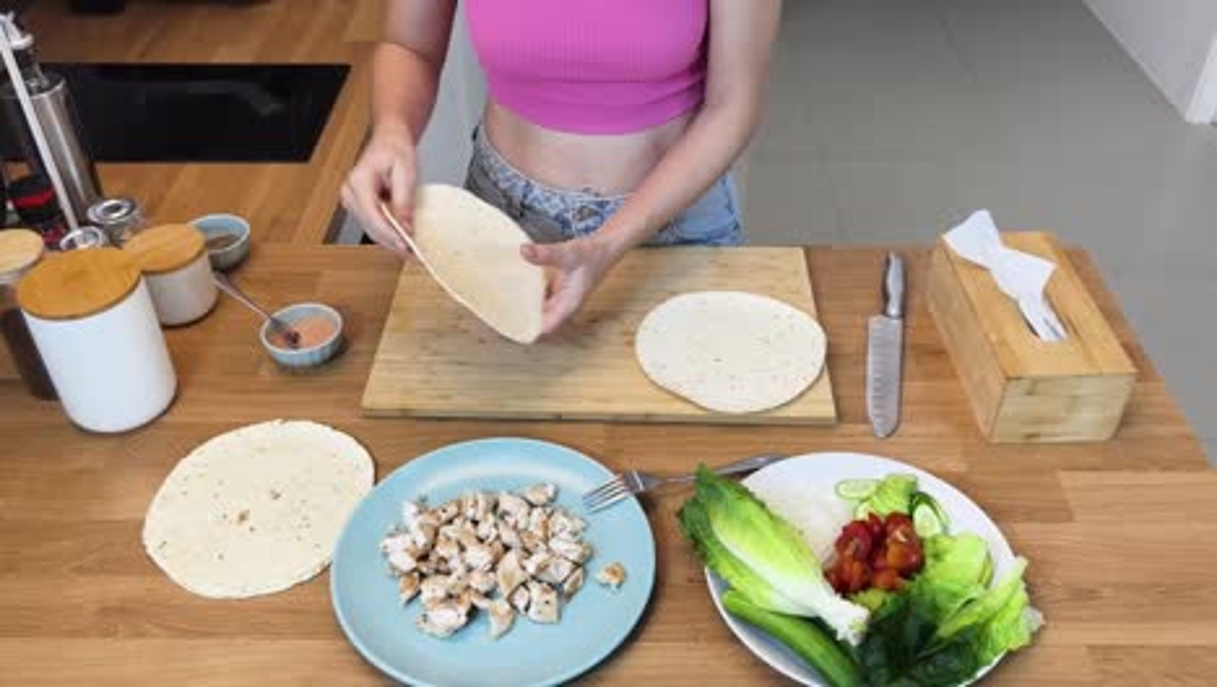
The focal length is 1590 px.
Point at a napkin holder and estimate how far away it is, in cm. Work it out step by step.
Position in the image: (1023, 360)
Opposite edges: (934, 248), (1111, 433)
Size in pixels = √((1111 - 934)² + (433 - 248)²) = 256 px
Physical size ≈ 26.3 cm
Depth = focal length × physical size / size in pixels = 1590 × 26.3 / 256 = 163.3 cm
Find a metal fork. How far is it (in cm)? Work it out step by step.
Position in the image: (654, 480)
Opposite edges: (583, 498), (786, 456)
Size in pixels = √((786 - 583)² + (498 - 456)²) = 207 px
Physical size ≈ 20.6 cm
Depth = focal length × physical size / size in pixels = 1590 × 20.6 / 207 = 158.2 cm
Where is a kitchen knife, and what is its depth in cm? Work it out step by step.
Position in the image: (888, 352)
Opposite edges: (880, 438), (895, 253)
Size in pixels = √((895 - 880)² + (438 - 253)²) = 186 px
Physical size ≈ 20.3 cm
Depth = focal length × physical size / size in pixels = 1590 × 20.3 / 186 = 173.5 cm
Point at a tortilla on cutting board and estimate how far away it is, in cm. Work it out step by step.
Position in the image: (256, 508)
Opposite edges: (152, 558), (367, 454)
Size in pixels = √((367 - 152)² + (558 - 454)²) = 239 px
Physical size ≈ 24.1 cm
Depth = focal length × physical size / size in pixels = 1590 × 24.1 / 239 = 160.3 cm
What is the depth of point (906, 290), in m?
1.87
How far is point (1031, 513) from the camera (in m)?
1.58
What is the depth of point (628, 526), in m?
1.56
